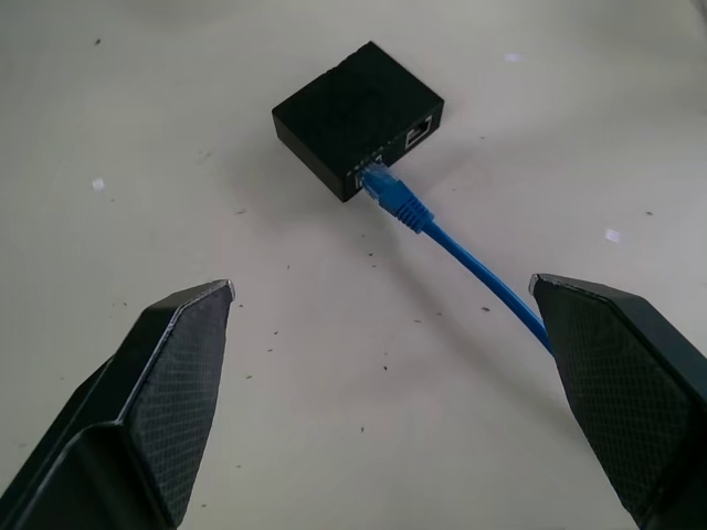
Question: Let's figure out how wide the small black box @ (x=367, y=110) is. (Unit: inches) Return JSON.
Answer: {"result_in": 2.3}

